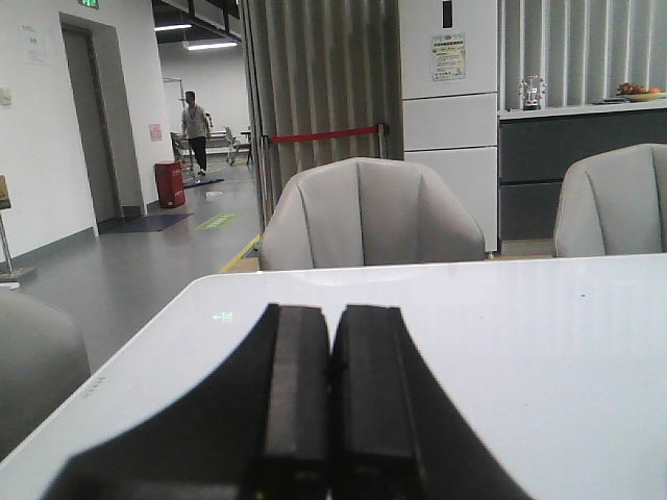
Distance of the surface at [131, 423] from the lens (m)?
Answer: About 0.49 m.
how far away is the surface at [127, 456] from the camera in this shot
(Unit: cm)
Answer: About 6 cm.
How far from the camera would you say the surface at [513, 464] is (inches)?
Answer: About 16 in.
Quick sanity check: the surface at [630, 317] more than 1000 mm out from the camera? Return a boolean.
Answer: False
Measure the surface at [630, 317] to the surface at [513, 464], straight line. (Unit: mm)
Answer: About 340 mm.
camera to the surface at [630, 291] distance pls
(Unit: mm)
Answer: About 723 mm.
